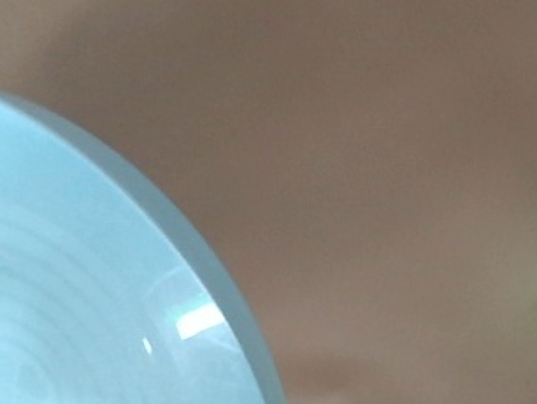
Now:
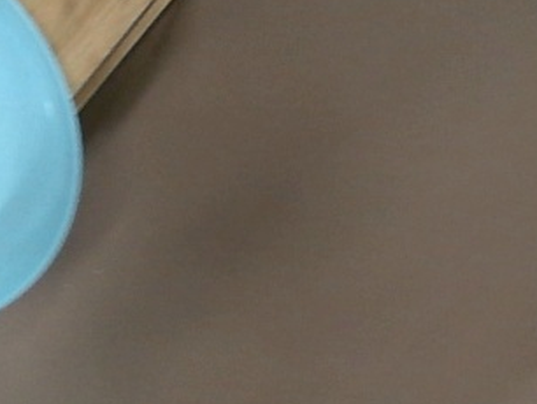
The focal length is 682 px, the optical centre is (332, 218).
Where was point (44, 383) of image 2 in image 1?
out of view
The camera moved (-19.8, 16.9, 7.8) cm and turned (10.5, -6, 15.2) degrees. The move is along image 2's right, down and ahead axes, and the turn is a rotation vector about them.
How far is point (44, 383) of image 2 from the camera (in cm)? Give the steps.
Same point in image 1: out of view, so can't triangulate
Depth: about 53.1 cm
